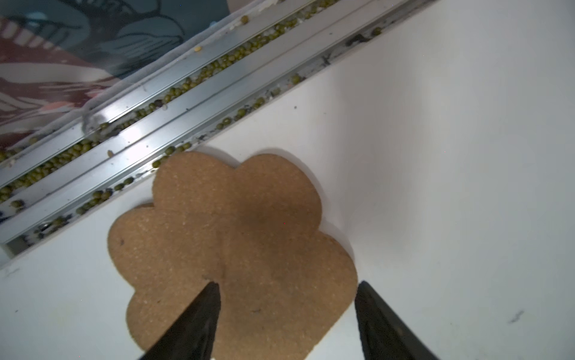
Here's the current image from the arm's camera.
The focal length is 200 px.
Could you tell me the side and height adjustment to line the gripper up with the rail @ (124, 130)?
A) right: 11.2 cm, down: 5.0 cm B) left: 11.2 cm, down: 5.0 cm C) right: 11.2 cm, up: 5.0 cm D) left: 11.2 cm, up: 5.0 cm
D)
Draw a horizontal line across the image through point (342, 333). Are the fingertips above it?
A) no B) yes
B)
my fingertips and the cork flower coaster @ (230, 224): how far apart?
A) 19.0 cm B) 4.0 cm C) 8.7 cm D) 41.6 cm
B)
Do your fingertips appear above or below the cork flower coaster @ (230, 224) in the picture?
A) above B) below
B)
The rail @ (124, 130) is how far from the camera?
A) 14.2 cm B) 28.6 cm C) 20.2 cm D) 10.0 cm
A)
